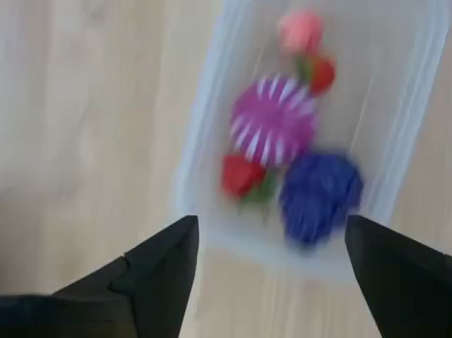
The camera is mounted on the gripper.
Q1. I'd like to know the width of the magenta striped ball. Measure in inches. Digits only.
A1. 2

Q2. open gripper how much for the red strawberry at (242, 172) (inches)? Digits only.
A2. 1

Q3. distance camera the red strawberry at (242, 172)
Measure in inches. Digits only.
A3. 8

